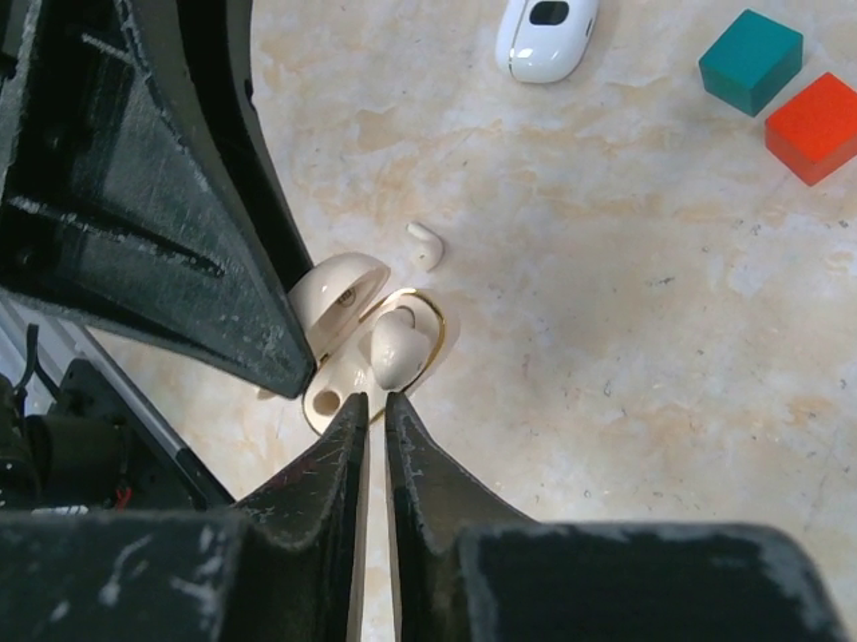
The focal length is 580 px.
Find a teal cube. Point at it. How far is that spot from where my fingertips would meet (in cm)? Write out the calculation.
Where the fingertips would meet: pixel (378, 405), depth ≈ 14.9 cm
Teal cube: pixel (750, 63), depth ≈ 22.1 cm
Ahead = object depth − fingertip depth = 22.1 − 14.9 = 7.2 cm
Right of the fingertips ≈ 14.2 cm
Down from the fingertips ≈ -12.2 cm
Distance = √(ahead² + right² + down²) = √(7.2² + 14.2² + (-12.2)²) = 20.1 cm
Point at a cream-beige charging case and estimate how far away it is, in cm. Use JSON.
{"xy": [379, 347], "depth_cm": 14.9}
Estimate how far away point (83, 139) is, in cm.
13.2
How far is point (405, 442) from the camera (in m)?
0.10
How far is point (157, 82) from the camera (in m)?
0.12
